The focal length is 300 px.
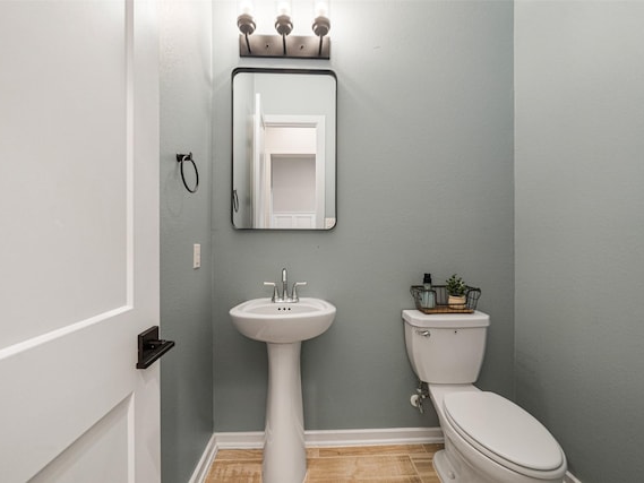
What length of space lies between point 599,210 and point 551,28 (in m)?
0.93

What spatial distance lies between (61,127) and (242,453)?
169 centimetres

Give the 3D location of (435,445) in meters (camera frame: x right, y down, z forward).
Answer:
(0.61, 1.10, 1.63)

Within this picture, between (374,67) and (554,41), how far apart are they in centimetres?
84

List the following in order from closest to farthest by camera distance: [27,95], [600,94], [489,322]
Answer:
[27,95]
[600,94]
[489,322]

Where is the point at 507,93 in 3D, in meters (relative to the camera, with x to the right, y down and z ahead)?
(1.04, -0.84, 1.72)

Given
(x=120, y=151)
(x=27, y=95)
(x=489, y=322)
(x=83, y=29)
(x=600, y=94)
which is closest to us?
(x=27, y=95)

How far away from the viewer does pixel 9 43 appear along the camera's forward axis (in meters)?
0.33

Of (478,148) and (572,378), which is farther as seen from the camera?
(478,148)

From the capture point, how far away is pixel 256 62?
1588mm

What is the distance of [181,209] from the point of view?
1.16 metres

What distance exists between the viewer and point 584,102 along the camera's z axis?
4.28 feet

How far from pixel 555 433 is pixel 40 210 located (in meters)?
2.00

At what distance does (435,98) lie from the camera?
1675 mm

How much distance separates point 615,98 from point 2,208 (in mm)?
1797

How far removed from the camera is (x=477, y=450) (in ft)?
3.32

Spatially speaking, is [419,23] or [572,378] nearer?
[572,378]

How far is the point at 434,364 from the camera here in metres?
1.47

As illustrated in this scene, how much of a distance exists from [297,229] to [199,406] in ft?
3.17

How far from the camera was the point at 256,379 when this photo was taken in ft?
5.21

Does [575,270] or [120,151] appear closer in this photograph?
[120,151]

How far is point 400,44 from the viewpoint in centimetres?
165

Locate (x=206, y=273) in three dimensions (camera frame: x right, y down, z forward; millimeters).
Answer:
(-586, 161, 1475)
